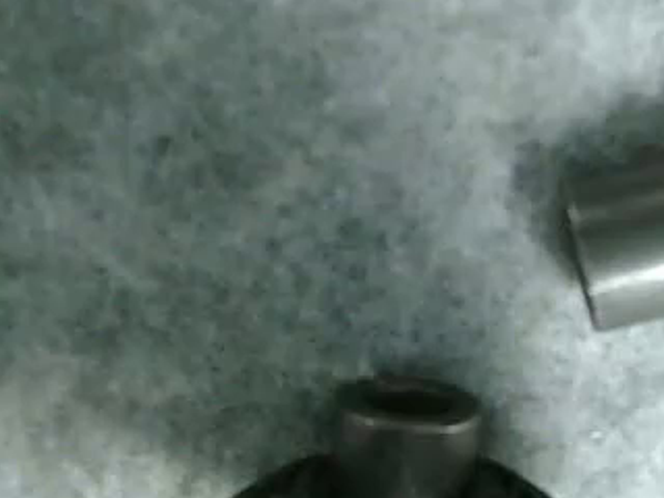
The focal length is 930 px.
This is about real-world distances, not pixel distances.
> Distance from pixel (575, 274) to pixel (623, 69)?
2.4 cm
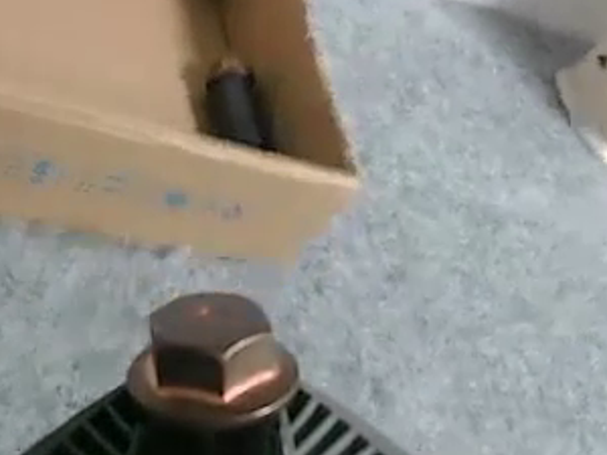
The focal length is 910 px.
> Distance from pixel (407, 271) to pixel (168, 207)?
12.7 cm
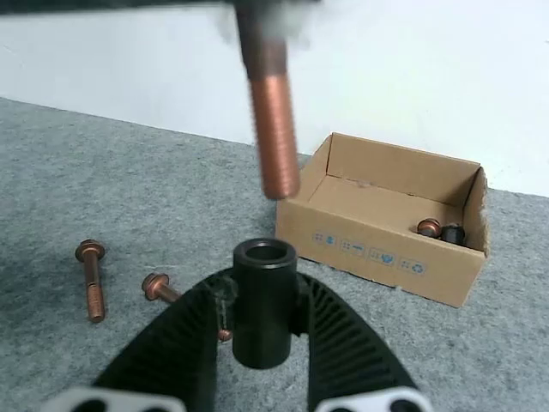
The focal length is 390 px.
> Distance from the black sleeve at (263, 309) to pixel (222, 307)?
1.1 cm
